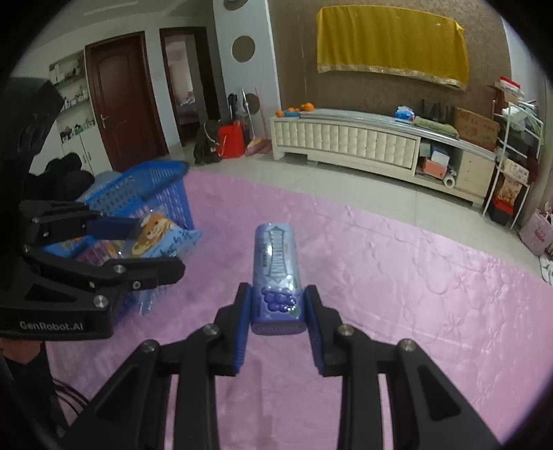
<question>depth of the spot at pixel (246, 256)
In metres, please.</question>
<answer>0.305 metres</answer>
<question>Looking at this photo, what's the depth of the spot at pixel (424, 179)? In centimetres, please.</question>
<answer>111.2 centimetres</answer>
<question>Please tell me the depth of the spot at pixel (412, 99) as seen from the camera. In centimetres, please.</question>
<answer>105.8 centimetres</answer>
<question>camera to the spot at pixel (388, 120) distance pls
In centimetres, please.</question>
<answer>109.1 centimetres</answer>
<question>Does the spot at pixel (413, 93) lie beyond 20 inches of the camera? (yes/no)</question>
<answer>yes</answer>
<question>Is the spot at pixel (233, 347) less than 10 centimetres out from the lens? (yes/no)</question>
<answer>yes</answer>
